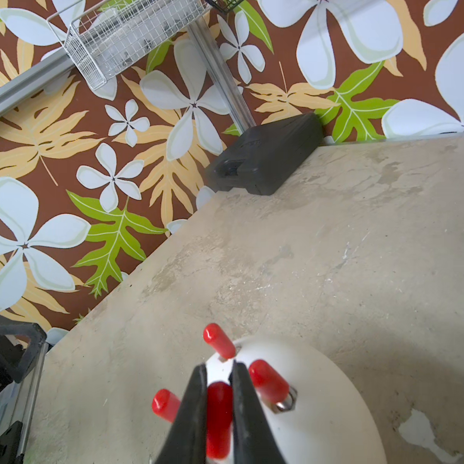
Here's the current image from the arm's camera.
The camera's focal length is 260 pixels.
Input: What's the distance from the claw tips to the red sleeve located at 219,418, in centimetres?
Output: 1.6 centimeters
Input: 3 centimeters forward along the gripper axis — would that still leave it short of the white dome located at 309,401? Answer yes or no.
Output: no
Input: Per the end effector's camera, does it need to go up or down to point at the white dome located at 309,401?
Output: down
